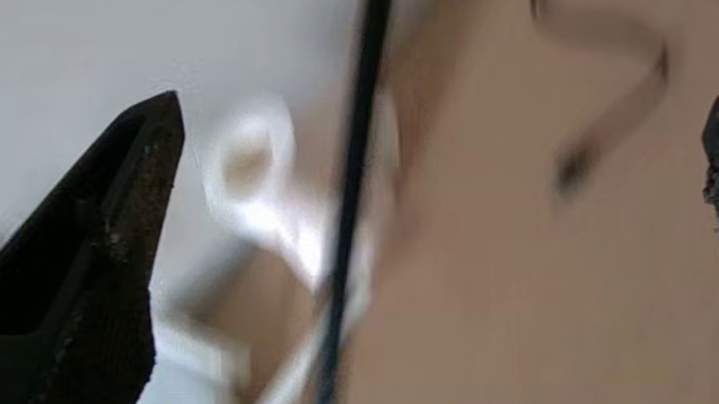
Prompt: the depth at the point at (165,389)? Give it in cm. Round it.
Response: The camera is separated from the point at (165,389) by 53cm.

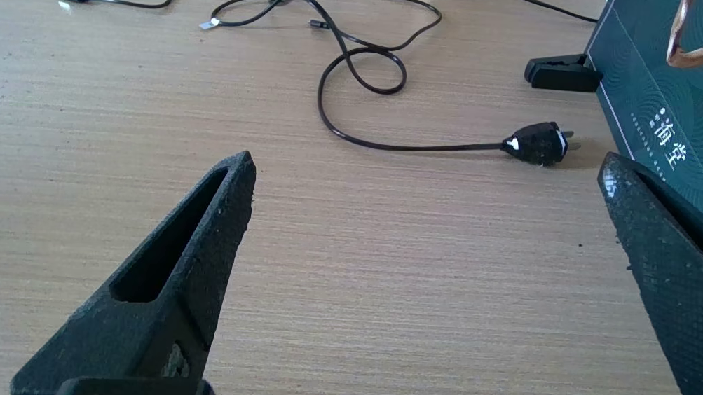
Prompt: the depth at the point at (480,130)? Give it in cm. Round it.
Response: The camera is separated from the point at (480,130) by 34cm.

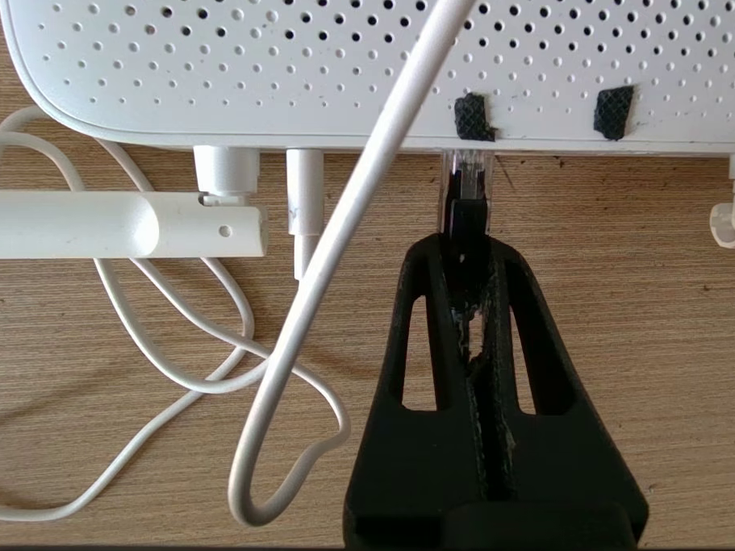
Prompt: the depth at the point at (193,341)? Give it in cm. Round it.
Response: The camera is separated from the point at (193,341) by 15cm.

